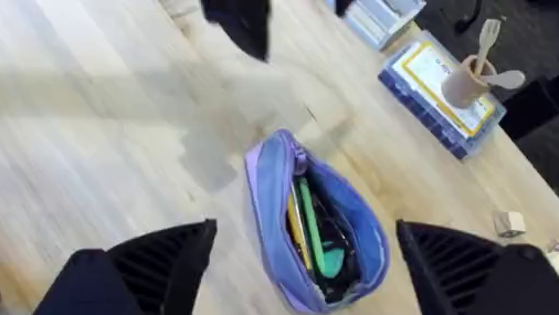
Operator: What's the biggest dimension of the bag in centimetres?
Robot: 21.6
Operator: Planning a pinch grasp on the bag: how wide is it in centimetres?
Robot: 12.3
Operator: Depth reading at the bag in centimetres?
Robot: 42.2
